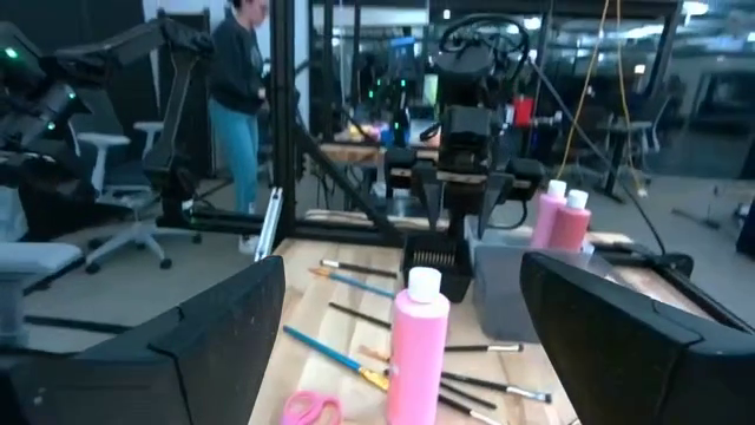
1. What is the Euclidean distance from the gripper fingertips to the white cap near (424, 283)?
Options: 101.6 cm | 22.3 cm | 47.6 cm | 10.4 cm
22.3 cm
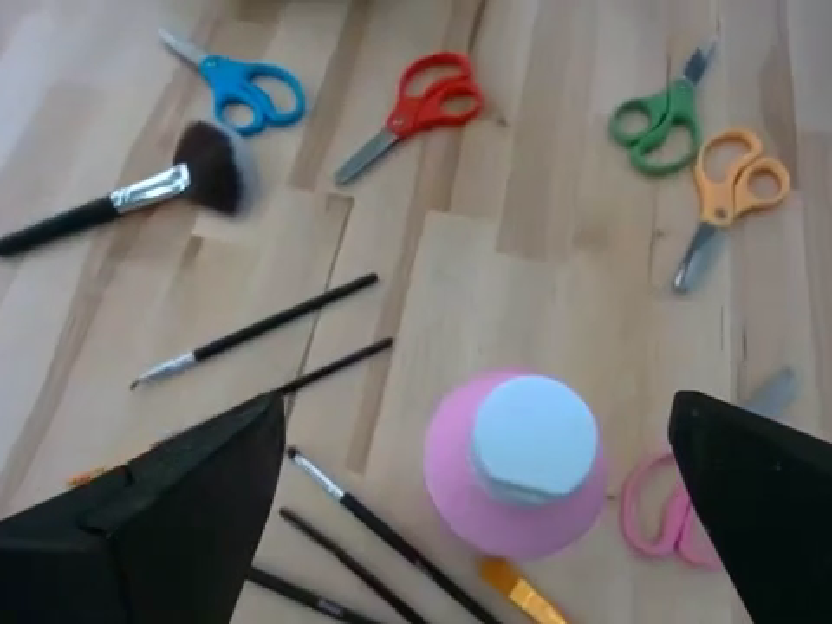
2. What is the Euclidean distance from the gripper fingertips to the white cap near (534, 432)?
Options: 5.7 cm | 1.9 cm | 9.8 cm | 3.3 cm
1.9 cm
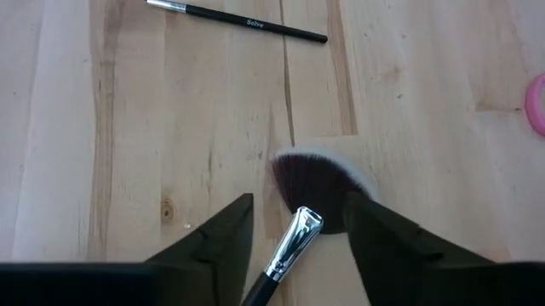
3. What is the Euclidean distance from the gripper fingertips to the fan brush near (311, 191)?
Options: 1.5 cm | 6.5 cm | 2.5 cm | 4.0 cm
6.5 cm
